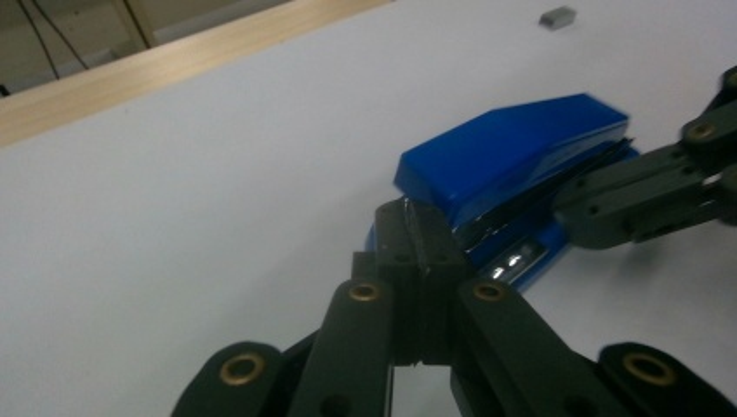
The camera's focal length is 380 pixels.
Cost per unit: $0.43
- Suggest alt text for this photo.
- Black robot grippers work at a blue stapler on a white table.
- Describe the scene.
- A blue stapler sits on a white surface with a wooden edge along the back. Black gripper fingers reach in from the bottom, and another dark gripper or arm reaches in from the right. A small grey metallic piece lies near the top right.
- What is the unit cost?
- $0.43 per unit
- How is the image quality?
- The photo is dim and somewhat blurry, with soft detail.
- Camera-to-point [249, 287] range? Round it. Reply in plain English.
- That's 15 cm.
